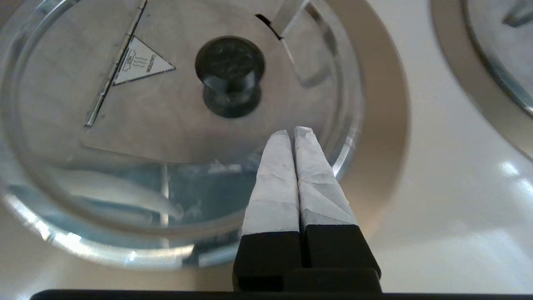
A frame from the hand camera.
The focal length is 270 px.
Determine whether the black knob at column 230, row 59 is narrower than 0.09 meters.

yes

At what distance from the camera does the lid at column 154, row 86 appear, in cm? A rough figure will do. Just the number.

19

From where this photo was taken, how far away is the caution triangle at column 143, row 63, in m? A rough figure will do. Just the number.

0.20

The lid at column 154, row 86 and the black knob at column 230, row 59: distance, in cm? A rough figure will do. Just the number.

6

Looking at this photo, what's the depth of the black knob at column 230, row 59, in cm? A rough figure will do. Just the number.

18

